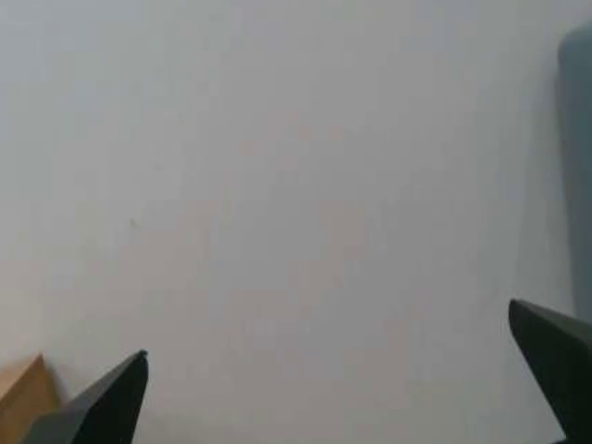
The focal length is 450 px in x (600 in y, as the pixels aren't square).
Prompt: How far are the spot at (x=346, y=244) and the spot at (x=83, y=251) from each other in centimeters?
Response: ~39.0 cm

Prompt: What's the distance from my viewpoint to the spot at (x=200, y=419) in centimeters?
Response: ~70.8 cm

Prompt: How far is the spot at (x=200, y=419) located from the spot at (x=171, y=87) in centimeters?
Response: ~38.3 cm

Prompt: Depth of the spot at (x=171, y=87) from the viewer in centimeters?
Response: ~64.2 cm

Prompt: How far does the camera sit from the spot at (x=358, y=164) in centimeters?
Response: ~68.1 cm

Prompt: Length of the straight line joining the spot at (x=358, y=164) and the spot at (x=169, y=393) in centimeters?
Response: ~39.5 cm

